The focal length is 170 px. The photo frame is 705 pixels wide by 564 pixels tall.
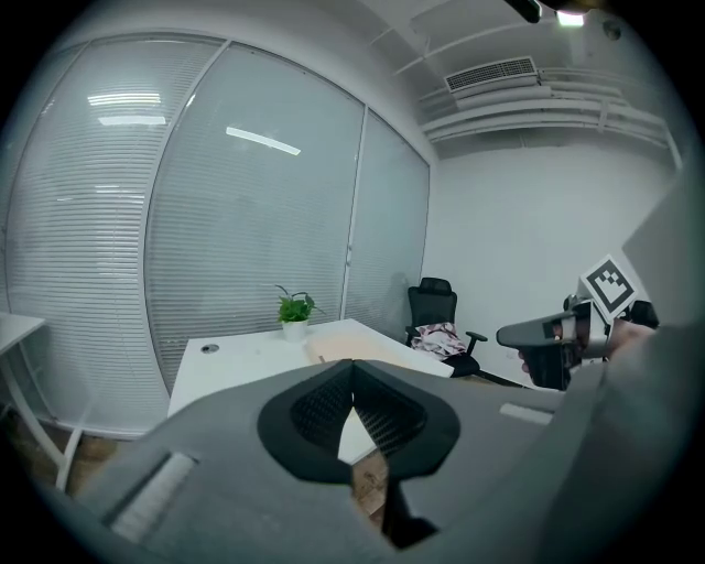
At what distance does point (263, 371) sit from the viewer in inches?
16.45

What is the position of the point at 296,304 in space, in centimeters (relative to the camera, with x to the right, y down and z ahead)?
(-22.2, 9.9, 63.9)

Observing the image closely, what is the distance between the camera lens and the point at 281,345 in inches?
22.99

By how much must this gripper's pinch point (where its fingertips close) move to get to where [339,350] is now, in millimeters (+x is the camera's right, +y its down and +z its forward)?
(-49, 172, 391)

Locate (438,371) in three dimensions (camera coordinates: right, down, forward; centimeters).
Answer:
(29.5, 31.5, 48.9)

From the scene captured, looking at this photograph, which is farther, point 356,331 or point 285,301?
point 356,331

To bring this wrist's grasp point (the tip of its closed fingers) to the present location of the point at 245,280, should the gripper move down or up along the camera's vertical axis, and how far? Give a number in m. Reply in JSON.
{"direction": "up", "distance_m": 0.051}

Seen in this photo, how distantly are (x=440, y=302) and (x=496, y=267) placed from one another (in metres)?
0.72

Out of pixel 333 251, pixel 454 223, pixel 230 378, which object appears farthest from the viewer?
pixel 454 223

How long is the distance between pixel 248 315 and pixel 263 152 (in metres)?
0.83

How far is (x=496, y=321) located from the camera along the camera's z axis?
1.38 m

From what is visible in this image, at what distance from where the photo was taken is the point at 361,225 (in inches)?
44.72

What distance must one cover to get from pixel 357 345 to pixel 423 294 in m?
1.23

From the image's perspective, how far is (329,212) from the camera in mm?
967

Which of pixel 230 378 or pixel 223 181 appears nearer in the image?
pixel 230 378

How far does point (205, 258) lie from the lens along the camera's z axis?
1.948 feet

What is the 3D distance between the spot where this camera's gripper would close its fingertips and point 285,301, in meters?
0.59

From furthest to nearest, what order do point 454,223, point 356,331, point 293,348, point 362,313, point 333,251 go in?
1. point 454,223
2. point 362,313
3. point 333,251
4. point 356,331
5. point 293,348

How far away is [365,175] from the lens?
108.4 cm

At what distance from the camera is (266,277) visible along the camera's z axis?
79.2 centimetres

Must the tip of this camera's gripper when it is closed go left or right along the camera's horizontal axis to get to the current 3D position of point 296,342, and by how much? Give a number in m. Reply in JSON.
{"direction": "left", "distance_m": 0.229}

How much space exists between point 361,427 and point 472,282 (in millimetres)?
1832

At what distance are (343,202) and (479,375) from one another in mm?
2218

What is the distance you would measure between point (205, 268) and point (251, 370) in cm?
51.8

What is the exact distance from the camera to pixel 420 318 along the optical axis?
1500 millimetres

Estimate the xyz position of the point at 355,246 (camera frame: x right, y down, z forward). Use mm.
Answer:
(17, -231, 1124)

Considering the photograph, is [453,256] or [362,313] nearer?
[362,313]
